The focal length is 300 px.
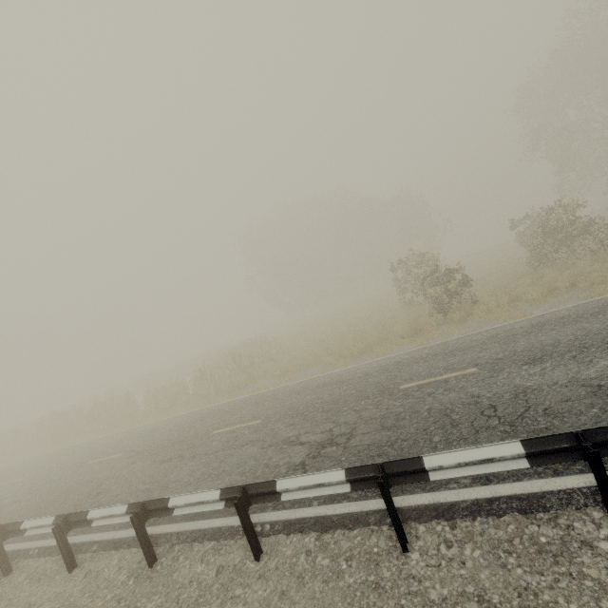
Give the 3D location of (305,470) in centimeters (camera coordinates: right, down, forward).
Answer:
(3, 302, 552)

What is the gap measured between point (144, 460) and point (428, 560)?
8793 mm

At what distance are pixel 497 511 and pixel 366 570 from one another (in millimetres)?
1643

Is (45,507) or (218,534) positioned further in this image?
(45,507)

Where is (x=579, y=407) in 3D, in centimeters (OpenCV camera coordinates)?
(404, 151, 445)

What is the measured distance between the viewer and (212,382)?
56.6 ft

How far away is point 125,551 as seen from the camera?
5410 mm

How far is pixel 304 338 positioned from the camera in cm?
2317

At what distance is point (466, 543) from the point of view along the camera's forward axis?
3305 mm

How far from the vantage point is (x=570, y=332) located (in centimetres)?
698

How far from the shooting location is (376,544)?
12.1 ft

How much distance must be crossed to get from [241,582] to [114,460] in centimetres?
880

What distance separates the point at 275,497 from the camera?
428cm

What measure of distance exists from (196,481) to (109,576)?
198cm

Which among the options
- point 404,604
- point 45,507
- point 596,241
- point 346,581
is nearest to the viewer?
point 404,604

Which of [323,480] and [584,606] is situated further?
[323,480]

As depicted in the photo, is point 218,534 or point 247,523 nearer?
point 247,523

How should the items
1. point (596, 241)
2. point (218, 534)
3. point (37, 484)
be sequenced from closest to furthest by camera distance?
1. point (218, 534)
2. point (37, 484)
3. point (596, 241)

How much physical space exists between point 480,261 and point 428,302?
17835mm

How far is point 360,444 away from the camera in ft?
18.6
